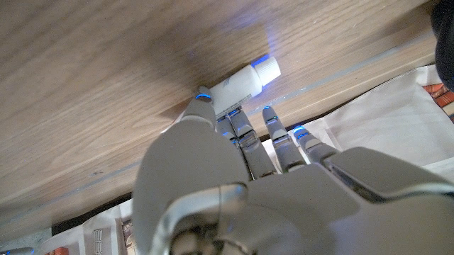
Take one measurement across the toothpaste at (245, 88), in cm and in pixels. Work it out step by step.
True size ~ 2.3 cm
Opposite edges: (236, 73), (251, 97)
Size in the image = sqrt((251 - 236)**2 + (97 - 73)**2) = 28 px
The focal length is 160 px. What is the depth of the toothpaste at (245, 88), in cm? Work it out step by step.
Distance from the camera = focal length * true size / size in the image = 160 * 2.3 / 28 = 13.1 cm
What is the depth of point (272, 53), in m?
0.137
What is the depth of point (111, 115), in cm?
13.8
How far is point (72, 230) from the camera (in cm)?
54.3
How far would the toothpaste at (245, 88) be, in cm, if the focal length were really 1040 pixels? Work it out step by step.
Distance from the camera = focal length * true size / size in the image = 1040 * 2.3 / 28 = 85.4 cm
